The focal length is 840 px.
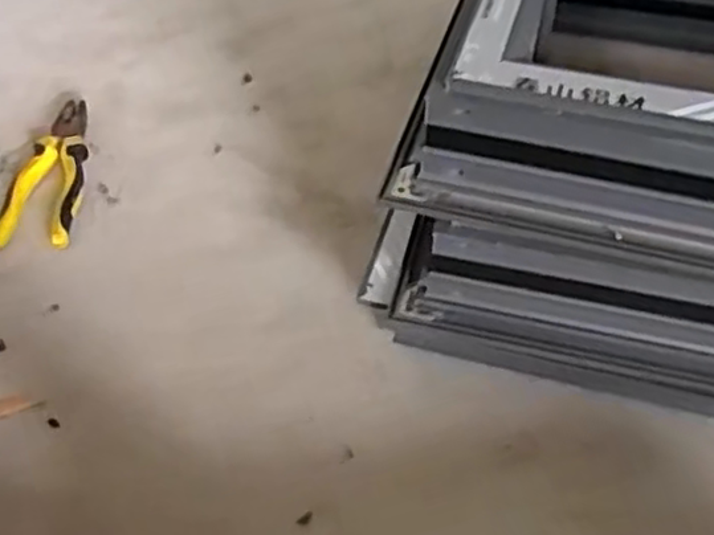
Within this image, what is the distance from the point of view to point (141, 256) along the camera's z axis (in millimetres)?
715

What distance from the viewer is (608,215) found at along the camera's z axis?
0.502 m

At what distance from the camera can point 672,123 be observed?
0.466 m

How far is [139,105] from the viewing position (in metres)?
0.851

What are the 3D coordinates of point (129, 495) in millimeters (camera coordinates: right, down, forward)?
(-156, 157, 569)

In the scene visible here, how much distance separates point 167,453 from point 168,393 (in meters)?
0.050

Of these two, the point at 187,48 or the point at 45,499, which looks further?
the point at 187,48

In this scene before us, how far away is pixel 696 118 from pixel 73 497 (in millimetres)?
458

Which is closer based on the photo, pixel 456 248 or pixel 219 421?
pixel 456 248

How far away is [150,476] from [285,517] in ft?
0.327

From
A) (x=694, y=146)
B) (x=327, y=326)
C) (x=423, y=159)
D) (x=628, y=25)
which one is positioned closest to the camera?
(x=694, y=146)

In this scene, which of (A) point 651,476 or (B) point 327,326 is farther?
(B) point 327,326

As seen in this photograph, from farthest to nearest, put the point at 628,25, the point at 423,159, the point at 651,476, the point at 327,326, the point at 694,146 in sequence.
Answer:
the point at 628,25
the point at 327,326
the point at 651,476
the point at 423,159
the point at 694,146

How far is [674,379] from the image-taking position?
567 mm

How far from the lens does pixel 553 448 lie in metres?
0.586

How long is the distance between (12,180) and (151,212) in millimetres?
140

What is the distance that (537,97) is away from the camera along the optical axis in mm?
478

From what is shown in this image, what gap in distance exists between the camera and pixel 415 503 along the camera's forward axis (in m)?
0.565

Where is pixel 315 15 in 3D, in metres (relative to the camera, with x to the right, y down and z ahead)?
(-0.048, -0.292, 0.968)

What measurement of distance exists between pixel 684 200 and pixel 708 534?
223 millimetres

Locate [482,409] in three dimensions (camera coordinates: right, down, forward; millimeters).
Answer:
(89, 101, 603)

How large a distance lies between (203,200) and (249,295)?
4.83 inches

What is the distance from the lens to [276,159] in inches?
31.16
